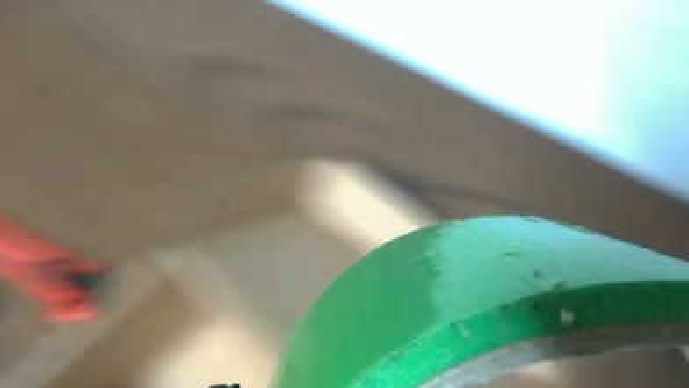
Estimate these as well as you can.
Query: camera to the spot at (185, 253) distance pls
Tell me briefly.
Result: From the lens, the spot at (185, 253) is about 40.3 cm away.
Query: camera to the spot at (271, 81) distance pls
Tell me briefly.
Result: From the lens, the spot at (271, 81) is about 47.6 cm away.
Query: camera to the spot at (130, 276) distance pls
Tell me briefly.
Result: From the lens, the spot at (130, 276) is about 39.4 cm away.
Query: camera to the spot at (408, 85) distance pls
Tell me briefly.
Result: From the lens, the spot at (408, 85) is about 47.0 cm away.
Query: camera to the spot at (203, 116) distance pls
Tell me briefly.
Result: From the lens, the spot at (203, 116) is about 46.1 cm away.
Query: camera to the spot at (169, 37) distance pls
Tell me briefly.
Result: From the lens, the spot at (169, 37) is about 50.4 cm away.
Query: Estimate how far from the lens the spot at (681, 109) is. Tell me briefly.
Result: The spot at (681, 109) appears at a camera distance of 36.4 cm.
